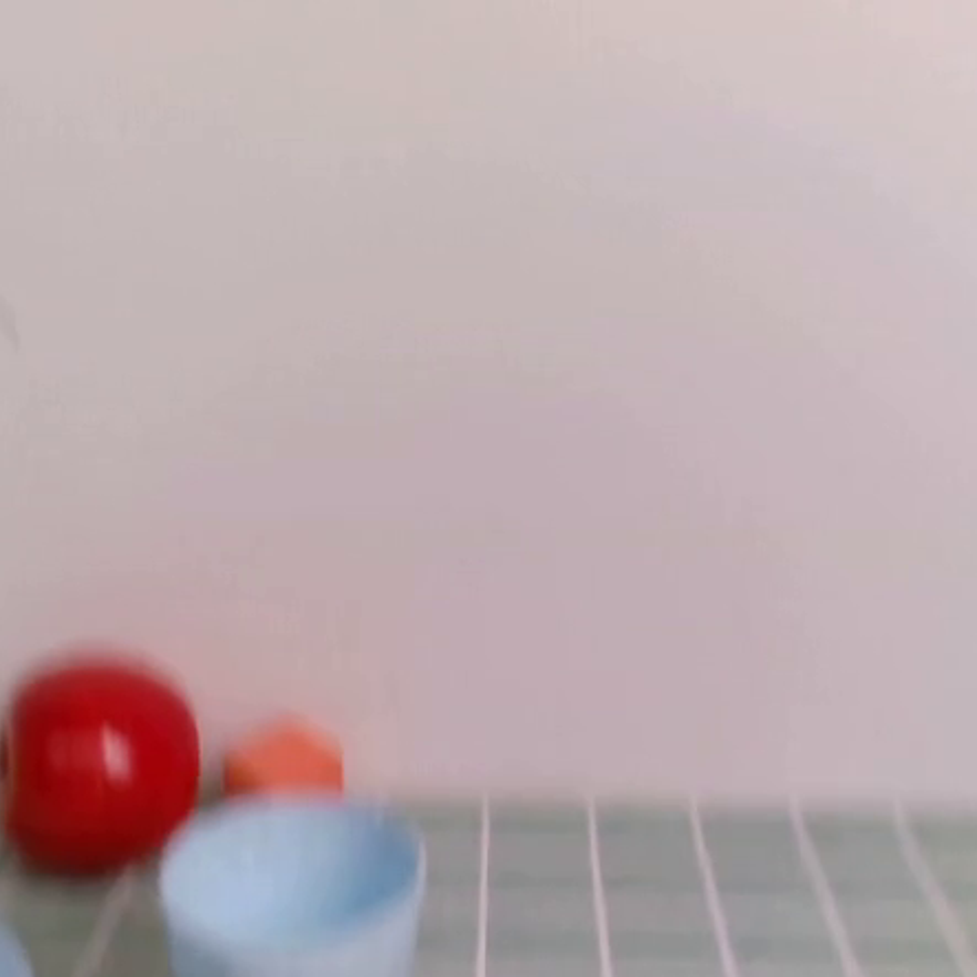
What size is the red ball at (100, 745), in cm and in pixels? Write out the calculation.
True span ≈ 8.8 cm
Opposite edges: (100, 658), (100, 876)
Span in the image = 876 − 658 = 218 px
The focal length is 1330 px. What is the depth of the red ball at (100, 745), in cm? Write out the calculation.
Distance = focal length × true span ÷ span in the image = 1330 × 8.8 ÷ 218 = 53.7 cm
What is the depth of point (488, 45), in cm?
51.1
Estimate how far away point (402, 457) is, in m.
0.575
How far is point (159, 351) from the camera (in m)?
0.548
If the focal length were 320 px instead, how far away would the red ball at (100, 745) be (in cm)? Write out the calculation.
Distance = focal length × true span ÷ span in the image = 320 × 8.8 ÷ 218 = 12.9 cm
